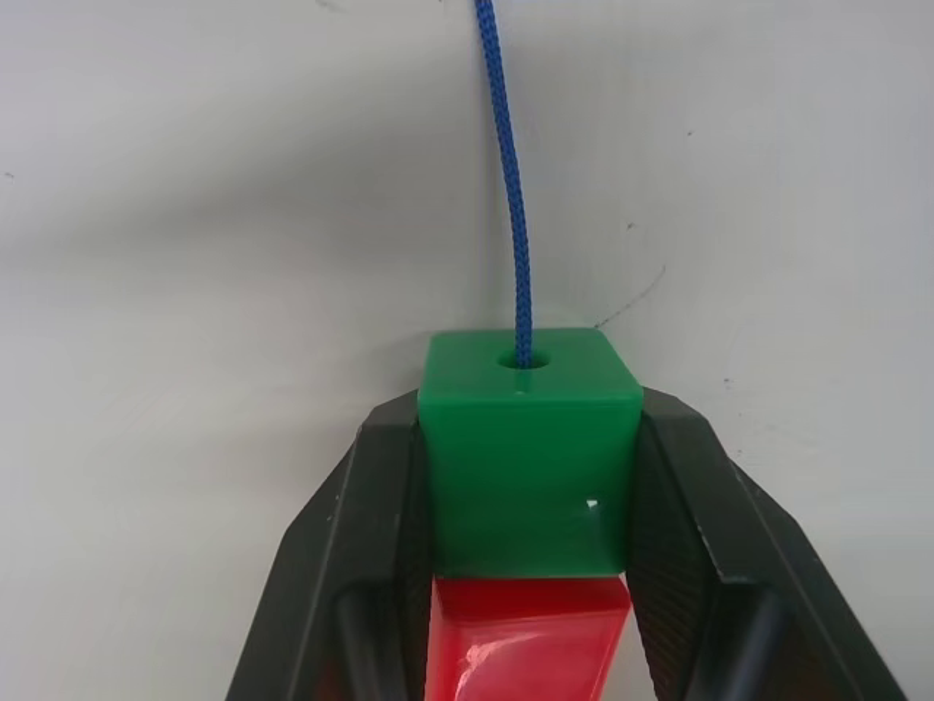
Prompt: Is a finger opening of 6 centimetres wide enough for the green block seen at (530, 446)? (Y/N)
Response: Y

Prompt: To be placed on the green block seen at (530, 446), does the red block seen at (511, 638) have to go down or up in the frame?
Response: up

